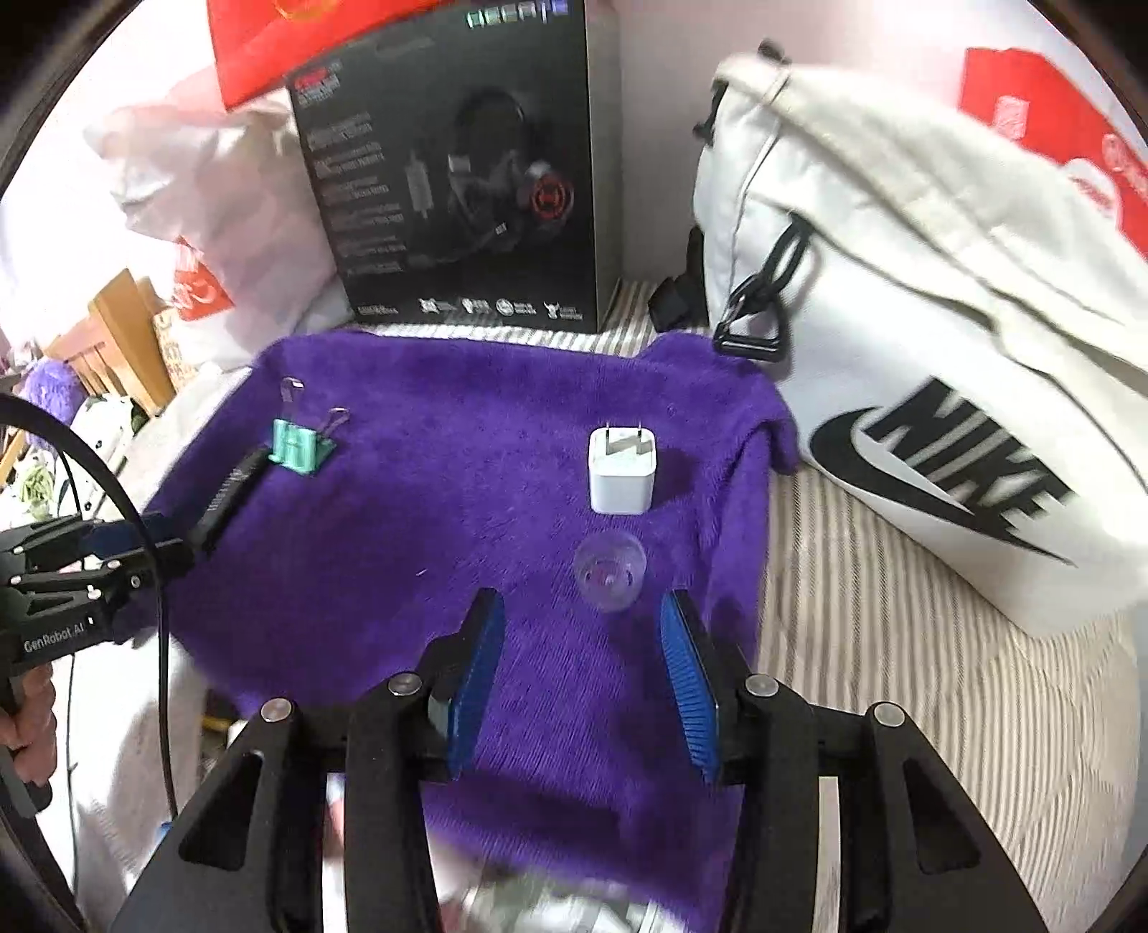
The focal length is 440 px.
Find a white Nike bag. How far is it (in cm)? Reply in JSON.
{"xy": [932, 358], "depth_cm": 11.9}
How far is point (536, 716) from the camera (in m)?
0.145
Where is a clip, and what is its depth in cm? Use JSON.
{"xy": [298, 445], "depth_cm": 21.7}
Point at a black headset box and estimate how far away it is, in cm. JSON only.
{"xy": [467, 194], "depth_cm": 21.9}
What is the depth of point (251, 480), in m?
0.214
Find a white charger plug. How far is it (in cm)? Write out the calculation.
Position in the image: (623, 474)
Edges: (622, 428), (622, 515)
Size in pixels = 515 - 428 = 87 px
Physical size ≈ 3.8 cm
Distance from the camera = focal length × physical size / size in pixels = 440 × 3.8 / 87 = 19.2 cm
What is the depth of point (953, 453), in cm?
12.6
